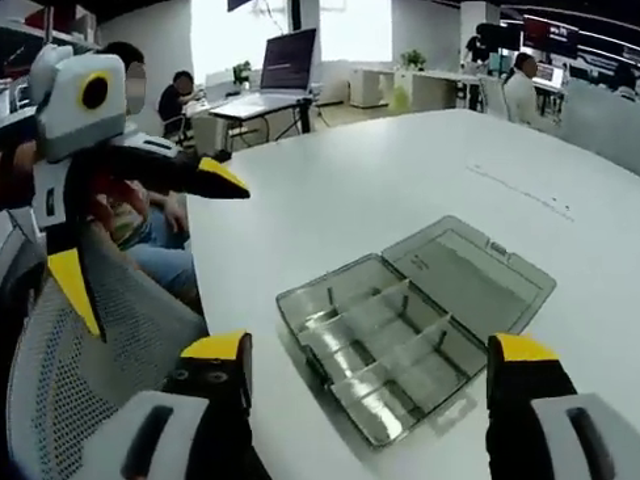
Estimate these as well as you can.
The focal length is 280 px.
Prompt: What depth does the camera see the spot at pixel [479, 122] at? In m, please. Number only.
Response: 0.883

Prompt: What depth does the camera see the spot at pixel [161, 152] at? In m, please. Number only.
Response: 0.187

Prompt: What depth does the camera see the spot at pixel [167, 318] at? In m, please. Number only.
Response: 0.248

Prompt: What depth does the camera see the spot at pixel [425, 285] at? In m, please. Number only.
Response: 0.253

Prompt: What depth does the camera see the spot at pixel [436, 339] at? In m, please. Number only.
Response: 0.220

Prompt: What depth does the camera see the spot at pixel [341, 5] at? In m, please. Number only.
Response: 3.637

